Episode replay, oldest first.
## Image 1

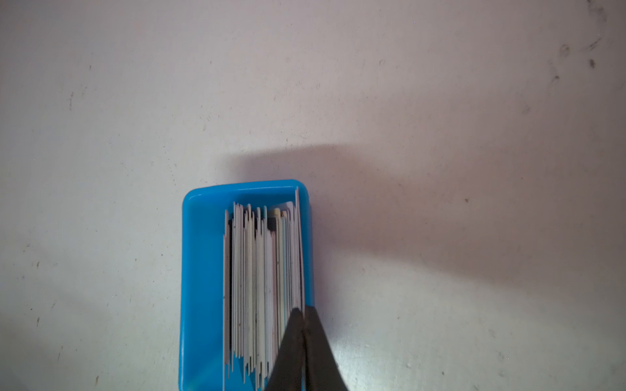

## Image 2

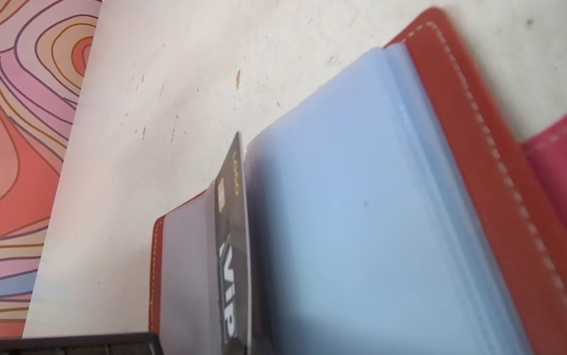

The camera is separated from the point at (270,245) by 12 cm.
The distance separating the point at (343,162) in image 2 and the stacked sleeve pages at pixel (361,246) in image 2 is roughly 2 cm.
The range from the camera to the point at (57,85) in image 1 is 30 cm.
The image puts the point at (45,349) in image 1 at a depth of 26 cm.
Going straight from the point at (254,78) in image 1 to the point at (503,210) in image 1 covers 21 cm.
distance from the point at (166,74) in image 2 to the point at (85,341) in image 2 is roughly 19 cm
